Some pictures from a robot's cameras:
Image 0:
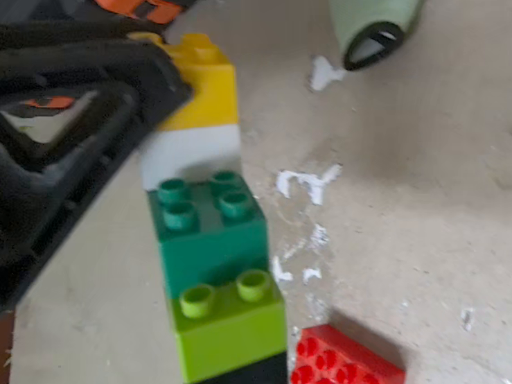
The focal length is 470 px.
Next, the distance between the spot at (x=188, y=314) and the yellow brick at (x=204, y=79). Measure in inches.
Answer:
They're about 2.7 in apart.
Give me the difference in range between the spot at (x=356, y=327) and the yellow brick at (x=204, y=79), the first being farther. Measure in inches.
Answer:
The gap is 4.0 in.
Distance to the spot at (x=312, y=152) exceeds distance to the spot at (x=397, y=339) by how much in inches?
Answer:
by 2.6 in
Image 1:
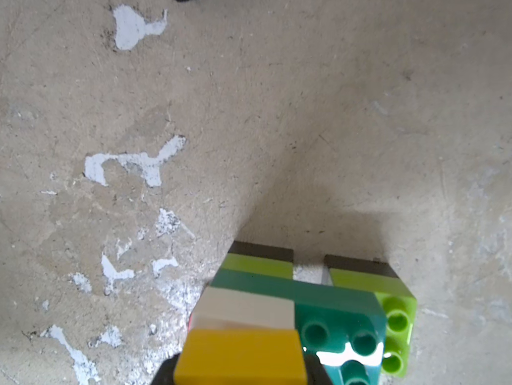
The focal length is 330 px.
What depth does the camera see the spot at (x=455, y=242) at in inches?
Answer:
It's about 6.7 in away.
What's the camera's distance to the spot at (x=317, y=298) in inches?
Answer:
About 5.0 in.
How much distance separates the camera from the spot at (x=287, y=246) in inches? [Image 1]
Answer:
Looks like 7.0 in.
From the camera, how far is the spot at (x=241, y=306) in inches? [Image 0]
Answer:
About 5.9 in.
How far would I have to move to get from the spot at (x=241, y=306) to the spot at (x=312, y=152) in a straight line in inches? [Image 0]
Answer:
Just about 6.7 in.
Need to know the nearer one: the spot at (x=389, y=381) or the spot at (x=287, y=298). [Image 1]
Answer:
The spot at (x=287, y=298) is closest.
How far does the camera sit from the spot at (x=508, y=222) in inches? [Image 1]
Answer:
About 6.5 in from the camera.
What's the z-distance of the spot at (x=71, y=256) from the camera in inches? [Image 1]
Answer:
7.5 in or so.
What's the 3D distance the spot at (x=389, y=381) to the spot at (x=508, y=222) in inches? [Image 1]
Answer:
Estimated: 3.7 in.
